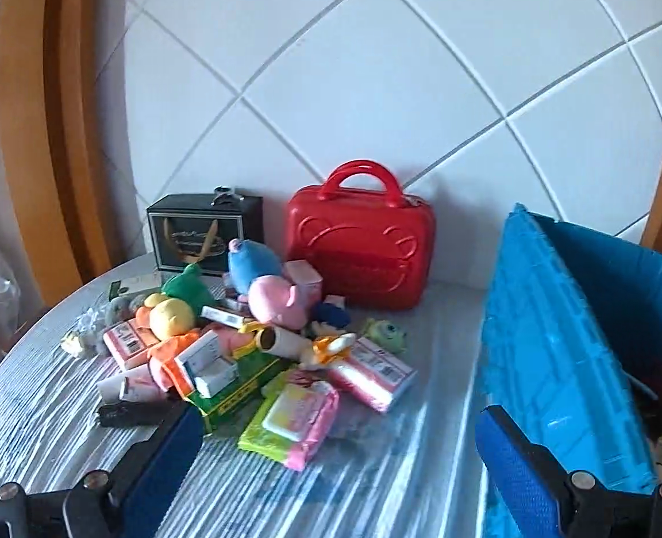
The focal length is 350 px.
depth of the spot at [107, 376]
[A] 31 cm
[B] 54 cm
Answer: [B]
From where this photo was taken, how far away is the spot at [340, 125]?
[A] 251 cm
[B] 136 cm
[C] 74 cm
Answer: [C]
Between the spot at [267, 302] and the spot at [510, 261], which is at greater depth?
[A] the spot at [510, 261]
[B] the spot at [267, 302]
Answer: [B]
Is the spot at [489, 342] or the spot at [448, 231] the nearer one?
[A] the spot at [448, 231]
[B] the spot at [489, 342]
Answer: [B]
